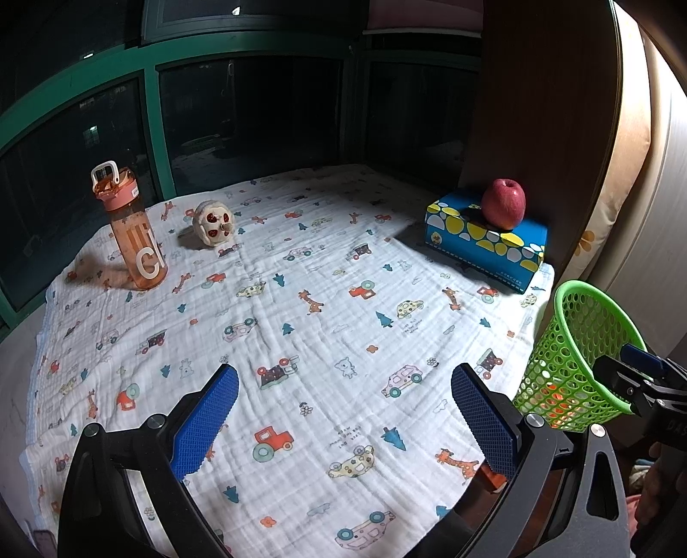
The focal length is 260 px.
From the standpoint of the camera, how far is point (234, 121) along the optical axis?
0.54m

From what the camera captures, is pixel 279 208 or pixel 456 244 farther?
pixel 279 208

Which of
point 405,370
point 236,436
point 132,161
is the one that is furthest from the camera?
point 132,161

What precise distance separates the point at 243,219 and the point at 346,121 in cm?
51.5

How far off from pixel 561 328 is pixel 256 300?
0.44m

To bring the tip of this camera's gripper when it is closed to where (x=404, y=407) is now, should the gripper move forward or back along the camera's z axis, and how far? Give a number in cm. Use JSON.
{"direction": "forward", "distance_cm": 12.7}

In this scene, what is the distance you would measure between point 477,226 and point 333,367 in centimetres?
31.6

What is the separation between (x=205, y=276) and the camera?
0.41 meters

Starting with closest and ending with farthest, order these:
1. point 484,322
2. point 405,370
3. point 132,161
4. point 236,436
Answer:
point 236,436
point 405,370
point 484,322
point 132,161

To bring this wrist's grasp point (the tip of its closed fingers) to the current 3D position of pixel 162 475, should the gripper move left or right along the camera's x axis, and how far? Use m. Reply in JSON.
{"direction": "left", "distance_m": 0.043}

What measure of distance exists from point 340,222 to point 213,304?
31.2 centimetres

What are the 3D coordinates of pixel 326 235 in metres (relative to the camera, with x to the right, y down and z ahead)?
(-0.031, -0.111, 0.508)

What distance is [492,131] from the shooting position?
0.40 meters

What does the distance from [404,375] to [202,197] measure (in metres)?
0.61

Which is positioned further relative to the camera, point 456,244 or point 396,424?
point 456,244

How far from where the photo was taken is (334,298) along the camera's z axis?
0.38 m

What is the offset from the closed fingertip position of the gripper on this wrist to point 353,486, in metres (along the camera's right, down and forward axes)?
(0.010, 0.143, 0.065)

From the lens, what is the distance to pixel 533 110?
1.029ft

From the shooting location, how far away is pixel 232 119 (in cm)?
53.3

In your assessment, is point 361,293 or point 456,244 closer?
point 361,293

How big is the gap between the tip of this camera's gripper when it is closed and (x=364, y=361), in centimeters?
18.3

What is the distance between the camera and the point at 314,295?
1.260 ft

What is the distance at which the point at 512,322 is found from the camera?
1.113 ft

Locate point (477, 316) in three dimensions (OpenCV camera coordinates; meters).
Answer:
(0.196, 0.036, 0.350)

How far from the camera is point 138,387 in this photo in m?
0.25

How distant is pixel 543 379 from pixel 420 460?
26.0 centimetres

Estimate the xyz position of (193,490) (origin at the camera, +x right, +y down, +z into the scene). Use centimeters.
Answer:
(-14.7, 19.6, 17.5)
